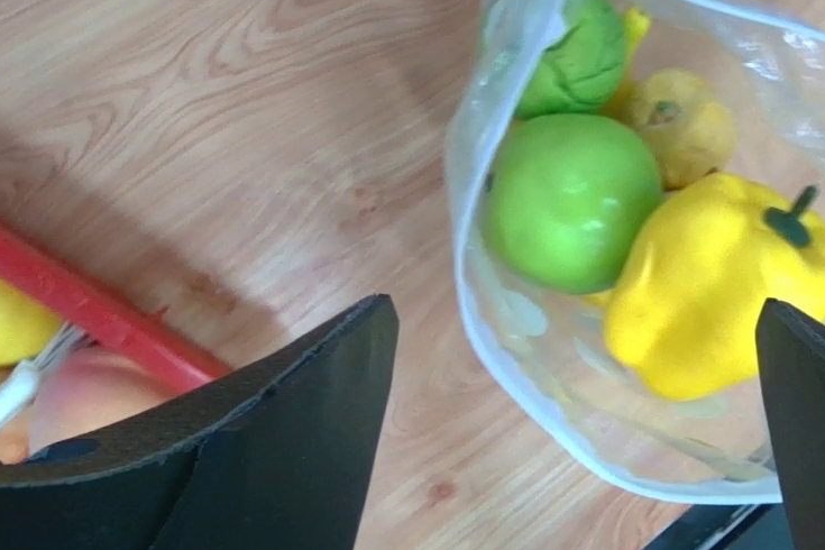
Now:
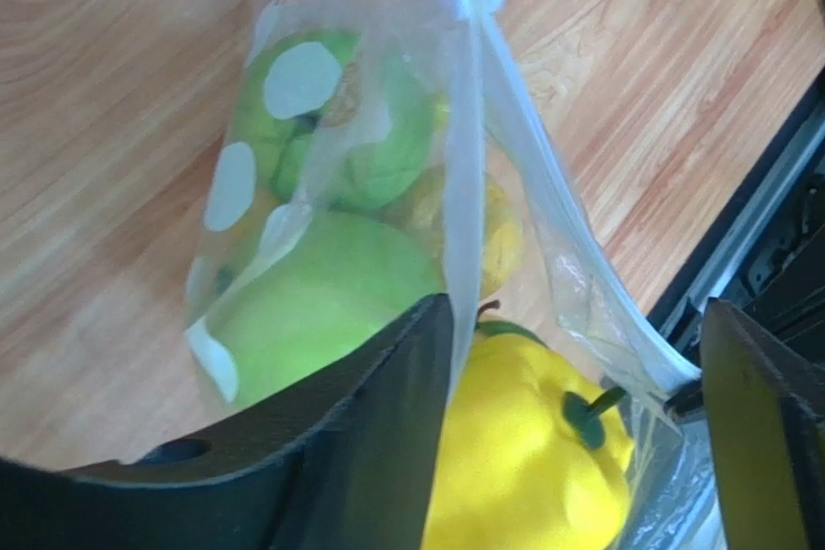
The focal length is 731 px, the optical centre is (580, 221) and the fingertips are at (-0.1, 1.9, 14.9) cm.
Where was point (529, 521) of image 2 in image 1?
[739, 297]
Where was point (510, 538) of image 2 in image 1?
[726, 314]
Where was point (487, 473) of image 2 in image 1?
[698, 264]
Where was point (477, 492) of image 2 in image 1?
[695, 283]
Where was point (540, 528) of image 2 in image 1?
[749, 300]
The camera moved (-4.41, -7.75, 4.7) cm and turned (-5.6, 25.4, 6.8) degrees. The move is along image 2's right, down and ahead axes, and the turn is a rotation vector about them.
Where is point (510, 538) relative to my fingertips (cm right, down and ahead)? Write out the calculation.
Match in image 1: (726, 314)
Lens distortion: small
Without the rotation = (726, 314) rotated by (5.6, -25.4, -6.8) degrees = (403, 243)
Disparity in y = 243 - 538 = -295 px
Pixels from centre = 243 - 221 = 22 px
Depth = (focal length * move down - pixels from centre * move ahead) / disparity = (731 * (-7.75) - 22 * 4.7) / (-295) = (-5665.25 - 103.4) / (-295) = -5768.65 / (-295) = 19.6 cm
Right of the camera = (x - centre x) * depth / focal length = (510 - 580) * 19.6 / 731 = -1.9 cm
Down from the camera = (y - centre y) * depth / focal length = (538 - 221) * 19.6 / 731 = 8.5 cm
Offset = (right, down, depth) - fingertips = (-1.9, 8.5, 19.6) - (-0.1, 1.9, 14.9) = (-1.8, 6.6, 4.7) cm
Is that point where the fingertips would close? no
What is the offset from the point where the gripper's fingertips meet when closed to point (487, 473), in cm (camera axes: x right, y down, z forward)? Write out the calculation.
Match in image 1: (698, 264)
Lens distortion: small
Without the rotation = (698, 264) rotated by (5.6, -25.4, -6.8) degrees = (368, 197)
Disparity in y = 197 - 473 = -276 px
Pixels from centre = 197 - 221 = -24 px
Depth = (focal length * move down - pixels from centre * move ahead) / disparity = (731 * (-7.75) - (-24) * 4.7) / (-276) = (-5665.25 - (-112.8)) / (-276) = -5552.45 / (-276) = 20.1 cm
Right of the camera = (x - centre x) * depth / focal length = (487 - 580) * 20.1 / 731 = -2.6 cm
Down from the camera = (y - centre y) * depth / focal length = (473 - 221) * 20.1 / 731 = 6.9 cm
Offset = (right, down, depth) - fingertips = (-2.6, 6.9, 20.1) - (-0.1, 1.9, 14.9) = (-2.5, 5.0, 5.2) cm
Is that point where the fingertips would close? no
